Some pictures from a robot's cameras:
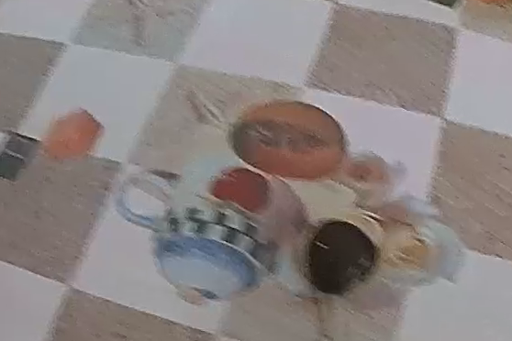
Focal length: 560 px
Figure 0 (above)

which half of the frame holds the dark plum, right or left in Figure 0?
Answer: right
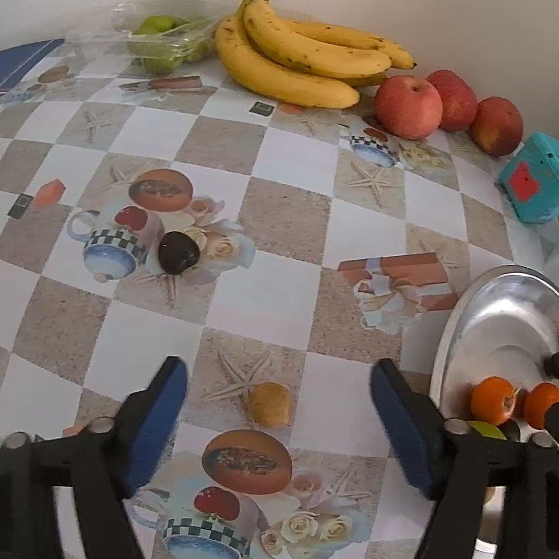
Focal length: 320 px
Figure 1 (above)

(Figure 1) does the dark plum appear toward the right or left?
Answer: left
